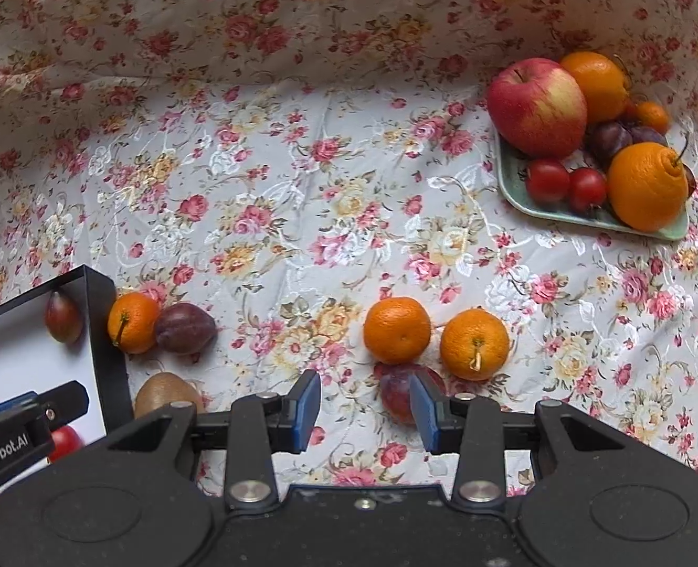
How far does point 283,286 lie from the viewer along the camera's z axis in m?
0.258

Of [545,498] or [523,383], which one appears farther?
[523,383]

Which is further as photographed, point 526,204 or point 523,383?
point 526,204

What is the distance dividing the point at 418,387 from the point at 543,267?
17.5 cm

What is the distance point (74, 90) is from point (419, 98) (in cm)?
32.3

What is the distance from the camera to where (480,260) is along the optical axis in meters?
0.253

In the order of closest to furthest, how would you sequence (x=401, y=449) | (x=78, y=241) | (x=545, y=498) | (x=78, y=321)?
(x=545, y=498) → (x=401, y=449) → (x=78, y=321) → (x=78, y=241)

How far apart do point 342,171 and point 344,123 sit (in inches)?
1.84

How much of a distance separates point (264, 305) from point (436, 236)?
0.124 meters

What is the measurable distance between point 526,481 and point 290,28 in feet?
1.198

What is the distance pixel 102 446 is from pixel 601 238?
1.023ft

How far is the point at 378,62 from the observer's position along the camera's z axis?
0.290 m

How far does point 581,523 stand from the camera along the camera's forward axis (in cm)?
4.3

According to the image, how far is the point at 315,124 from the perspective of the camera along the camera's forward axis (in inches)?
11.61

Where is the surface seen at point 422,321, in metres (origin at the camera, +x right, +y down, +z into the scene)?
(0.041, 0.021, 0.216)

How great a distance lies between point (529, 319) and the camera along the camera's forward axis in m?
0.236

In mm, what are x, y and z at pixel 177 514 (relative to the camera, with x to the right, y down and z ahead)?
(-27, 35, 48)

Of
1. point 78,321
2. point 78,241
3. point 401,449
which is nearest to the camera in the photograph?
point 401,449

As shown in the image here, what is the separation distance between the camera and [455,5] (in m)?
0.232

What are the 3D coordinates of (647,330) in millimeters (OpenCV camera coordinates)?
(215, 34, 221)

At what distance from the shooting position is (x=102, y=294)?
0.243m

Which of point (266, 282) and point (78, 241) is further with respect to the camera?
point (78, 241)

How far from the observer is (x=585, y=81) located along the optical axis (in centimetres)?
22.9
